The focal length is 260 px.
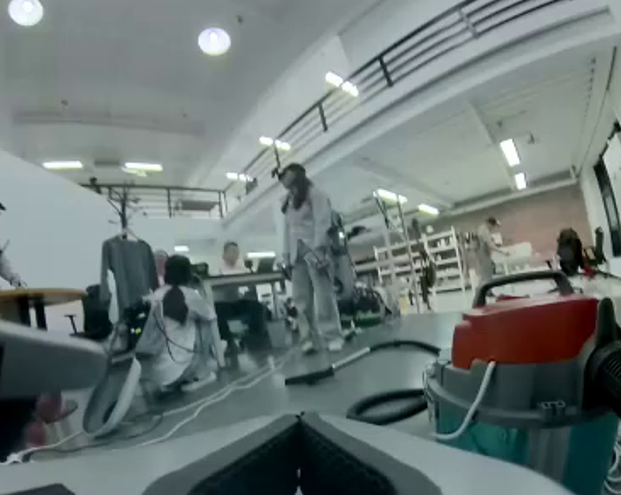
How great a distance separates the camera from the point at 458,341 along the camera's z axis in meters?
0.309

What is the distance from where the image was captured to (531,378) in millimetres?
197

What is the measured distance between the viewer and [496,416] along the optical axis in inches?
8.06

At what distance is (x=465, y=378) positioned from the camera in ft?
0.878

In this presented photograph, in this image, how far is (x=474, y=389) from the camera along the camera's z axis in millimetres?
249

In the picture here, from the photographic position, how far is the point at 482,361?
256 mm

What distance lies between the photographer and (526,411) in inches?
7.35

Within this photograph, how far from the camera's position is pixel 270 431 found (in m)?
0.083

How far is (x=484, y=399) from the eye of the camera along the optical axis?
0.229 metres
